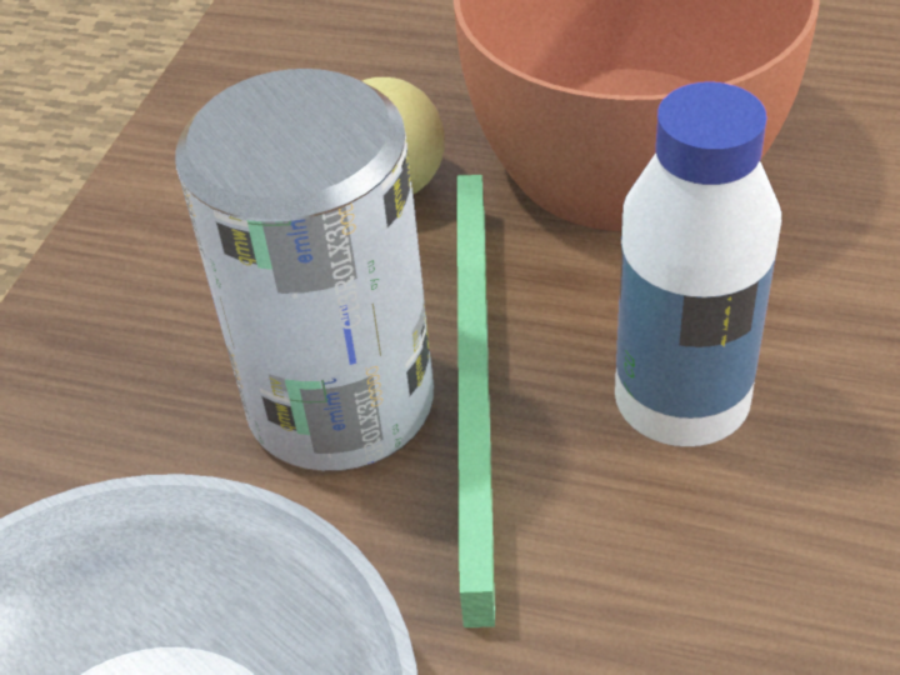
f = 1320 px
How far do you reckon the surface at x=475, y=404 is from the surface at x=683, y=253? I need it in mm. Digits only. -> 92
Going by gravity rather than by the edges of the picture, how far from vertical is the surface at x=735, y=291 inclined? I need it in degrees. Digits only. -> 1
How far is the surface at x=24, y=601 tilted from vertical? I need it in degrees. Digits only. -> 50
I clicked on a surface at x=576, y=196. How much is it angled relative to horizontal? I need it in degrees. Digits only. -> 72
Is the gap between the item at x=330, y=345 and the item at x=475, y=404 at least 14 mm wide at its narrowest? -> Nope.
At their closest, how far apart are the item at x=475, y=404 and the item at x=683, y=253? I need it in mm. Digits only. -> 44
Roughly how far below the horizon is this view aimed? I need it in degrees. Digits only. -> 47
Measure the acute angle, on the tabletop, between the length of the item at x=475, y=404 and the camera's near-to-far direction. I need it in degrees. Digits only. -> 4
